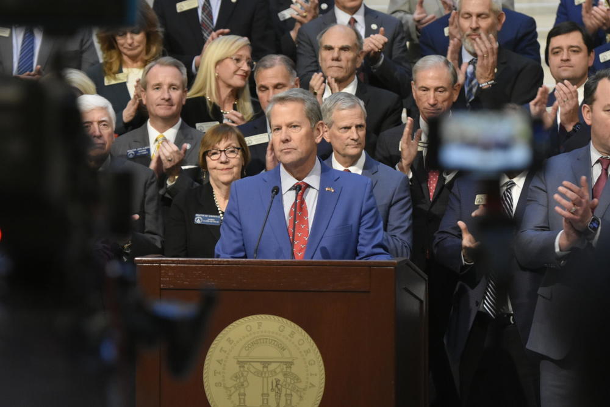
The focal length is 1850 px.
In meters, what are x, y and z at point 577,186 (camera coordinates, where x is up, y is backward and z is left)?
(0.07, -7.62, -1.12)

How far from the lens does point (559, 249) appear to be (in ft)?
25.3

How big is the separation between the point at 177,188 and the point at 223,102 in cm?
182

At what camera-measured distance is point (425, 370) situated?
7812 millimetres

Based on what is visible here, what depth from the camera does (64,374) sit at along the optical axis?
2.37 meters

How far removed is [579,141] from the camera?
9.96 m

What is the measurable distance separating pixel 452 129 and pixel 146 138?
8604 millimetres

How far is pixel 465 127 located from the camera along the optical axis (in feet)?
8.18

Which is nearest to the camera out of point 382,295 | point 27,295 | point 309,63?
point 27,295

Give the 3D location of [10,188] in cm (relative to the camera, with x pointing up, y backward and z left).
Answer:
(2, -209, 33)

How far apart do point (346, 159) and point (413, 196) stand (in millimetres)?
554

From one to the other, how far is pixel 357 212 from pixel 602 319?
1324 millimetres

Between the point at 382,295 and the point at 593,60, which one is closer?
the point at 382,295

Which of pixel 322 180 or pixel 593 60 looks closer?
pixel 322 180

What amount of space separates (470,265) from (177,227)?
1486mm

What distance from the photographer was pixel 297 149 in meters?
7.90

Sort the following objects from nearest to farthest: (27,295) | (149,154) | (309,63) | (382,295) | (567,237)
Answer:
(27,295), (382,295), (567,237), (149,154), (309,63)

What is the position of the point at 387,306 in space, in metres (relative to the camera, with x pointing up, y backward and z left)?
(-0.36, -6.41, -0.29)

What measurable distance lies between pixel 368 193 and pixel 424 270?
2.06 metres

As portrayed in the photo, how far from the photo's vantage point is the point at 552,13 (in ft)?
56.8

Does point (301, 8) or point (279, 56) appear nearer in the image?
point (279, 56)

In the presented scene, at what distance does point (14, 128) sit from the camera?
2.14m

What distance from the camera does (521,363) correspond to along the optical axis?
934 cm
